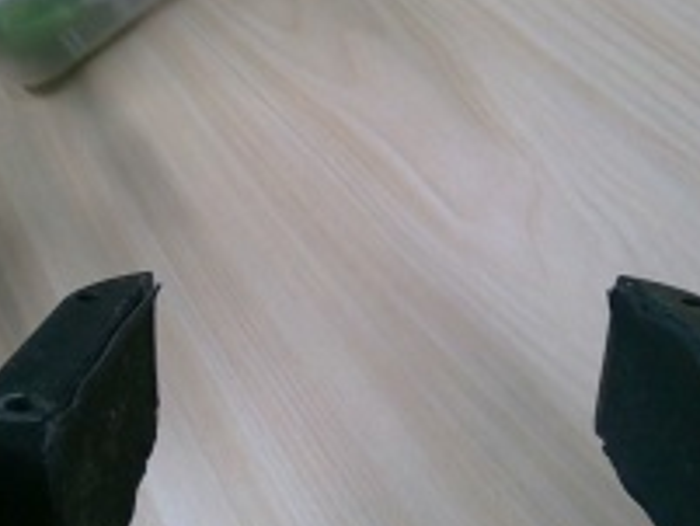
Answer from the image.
Q: Is the point at [224, 520] more remote from the camera than the point at [134, 179]? True or false?
A: False
Q: Say how far the point at [134, 179] is from the point at [175, 329]. Measure in centimetres. Digits only.
A: 6.9
Q: From the camera, how far is the point at [175, 329]? Measure in centimetres. Digits only.
A: 24.4
Q: What depth would a depth sensor at the camera report for the point at [137, 1]? Measure in centimetres. Digits only.
A: 31.3
Q: How far away from the viewer does the point at [370, 336] sit? Measure in centimetres. Digits only.
A: 22.4
Q: At what distance from the camera does the point at [607, 50] appear? Measure in centimetres. Digits only.
A: 25.1
Q: Could you estimate how far the point at [144, 503] is from the camera? Measure in centimetres. Digits only.
A: 21.8
